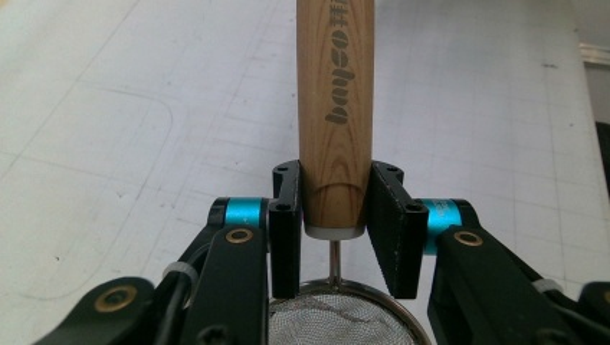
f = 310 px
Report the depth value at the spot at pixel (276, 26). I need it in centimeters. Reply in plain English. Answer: The spot at pixel (276, 26) lies at roughly 26.1 centimeters from the camera.
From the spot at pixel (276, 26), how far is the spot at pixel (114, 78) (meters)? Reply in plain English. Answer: The segment joining the spot at pixel (276, 26) and the spot at pixel (114, 78) has a length of 0.137 meters.
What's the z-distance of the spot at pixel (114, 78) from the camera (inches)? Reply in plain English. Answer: Seen from the camera, the spot at pixel (114, 78) lies at a depth of 9.7 inches.
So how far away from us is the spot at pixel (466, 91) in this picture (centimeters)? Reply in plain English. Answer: The distance from the camera to the spot at pixel (466, 91) is 22.0 centimeters.
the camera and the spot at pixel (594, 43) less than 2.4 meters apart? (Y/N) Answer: Y
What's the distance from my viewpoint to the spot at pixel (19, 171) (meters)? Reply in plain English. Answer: Looking through the camera, the spot at pixel (19, 171) is about 0.211 meters away.
